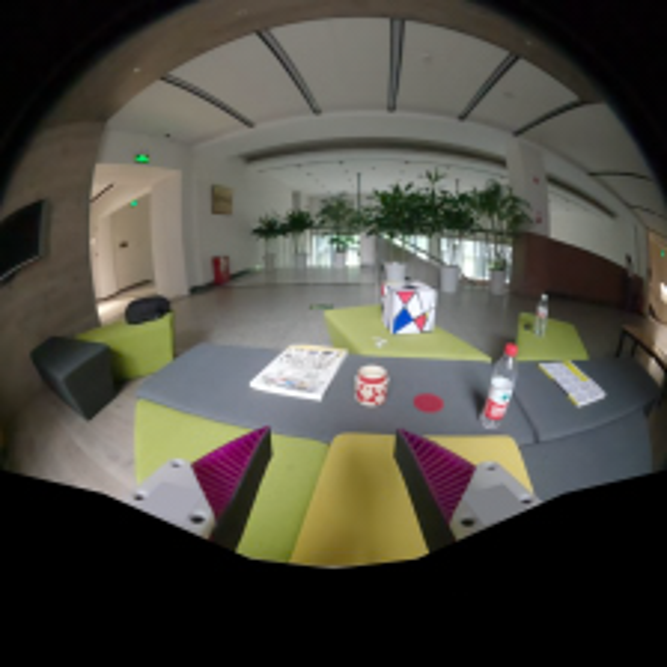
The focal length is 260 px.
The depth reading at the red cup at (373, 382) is 0.69 m.
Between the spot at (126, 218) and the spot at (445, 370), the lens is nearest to the spot at (445, 370).
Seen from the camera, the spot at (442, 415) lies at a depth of 0.65 m.
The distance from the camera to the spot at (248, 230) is 6.05 m.
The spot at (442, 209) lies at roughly 3.49 m from the camera.
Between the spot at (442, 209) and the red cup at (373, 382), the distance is 3.82 m.
